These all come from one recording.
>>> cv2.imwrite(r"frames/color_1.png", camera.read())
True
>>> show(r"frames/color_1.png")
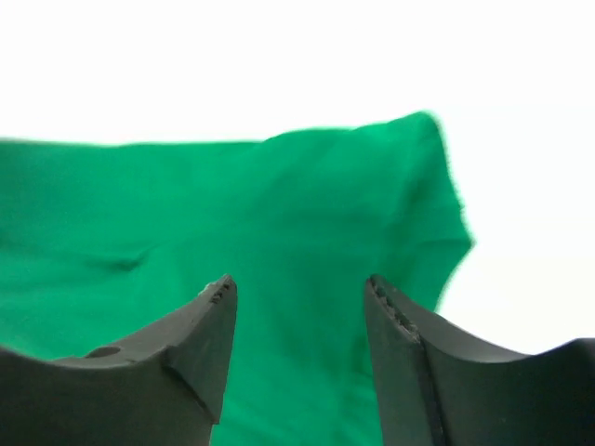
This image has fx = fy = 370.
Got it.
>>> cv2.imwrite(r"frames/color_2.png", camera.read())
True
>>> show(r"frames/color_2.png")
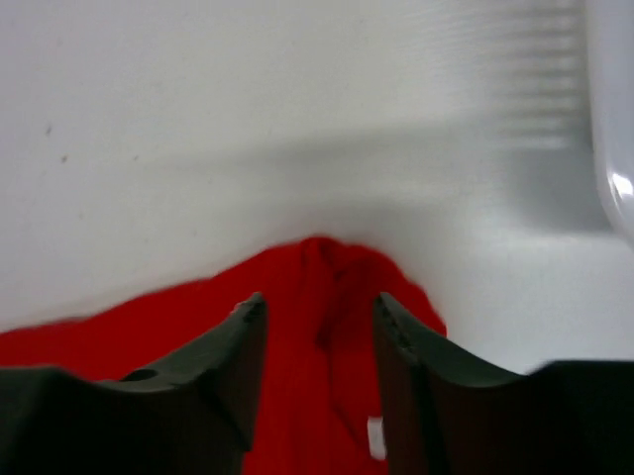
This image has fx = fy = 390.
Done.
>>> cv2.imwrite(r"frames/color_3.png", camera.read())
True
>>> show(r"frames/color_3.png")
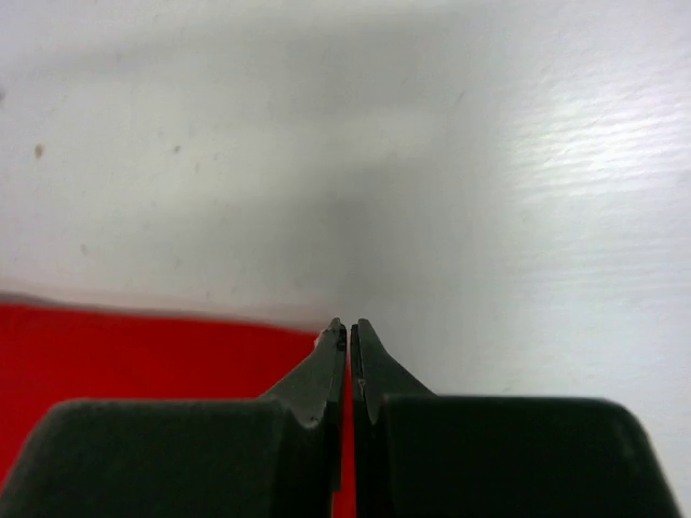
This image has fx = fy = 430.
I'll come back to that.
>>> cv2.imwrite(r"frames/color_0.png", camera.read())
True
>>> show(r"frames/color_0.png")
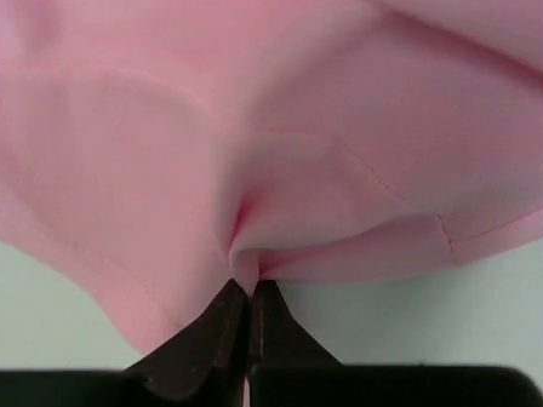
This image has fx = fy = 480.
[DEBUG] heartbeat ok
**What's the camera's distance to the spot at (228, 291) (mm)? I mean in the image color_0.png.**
128 mm

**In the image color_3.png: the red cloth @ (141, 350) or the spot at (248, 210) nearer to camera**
the spot at (248, 210)

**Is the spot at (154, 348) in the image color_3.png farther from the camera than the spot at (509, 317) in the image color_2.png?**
no

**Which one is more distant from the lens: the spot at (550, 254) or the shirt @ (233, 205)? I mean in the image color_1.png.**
the shirt @ (233, 205)

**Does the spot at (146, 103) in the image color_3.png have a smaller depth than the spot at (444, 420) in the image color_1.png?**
no

